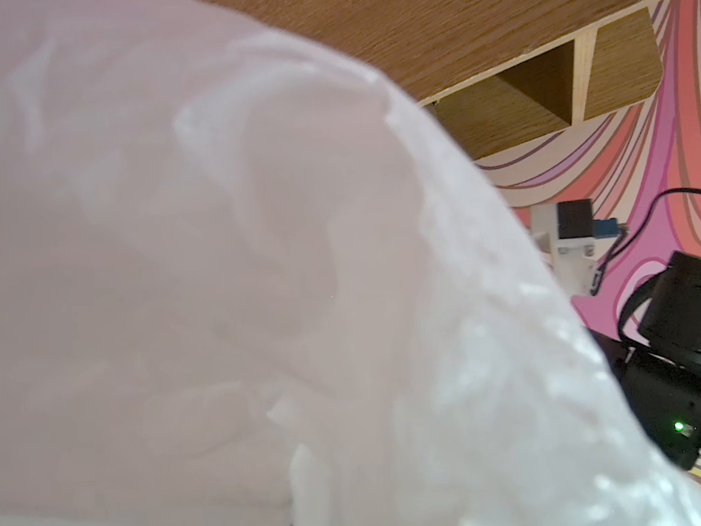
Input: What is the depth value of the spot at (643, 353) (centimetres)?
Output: 33.7
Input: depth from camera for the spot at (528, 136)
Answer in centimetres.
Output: 56.5
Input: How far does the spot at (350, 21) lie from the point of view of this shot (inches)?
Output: 12.3
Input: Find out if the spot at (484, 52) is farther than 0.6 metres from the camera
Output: Nope.
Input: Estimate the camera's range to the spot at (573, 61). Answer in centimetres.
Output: 32.5
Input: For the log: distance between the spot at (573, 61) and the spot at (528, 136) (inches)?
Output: 9.7
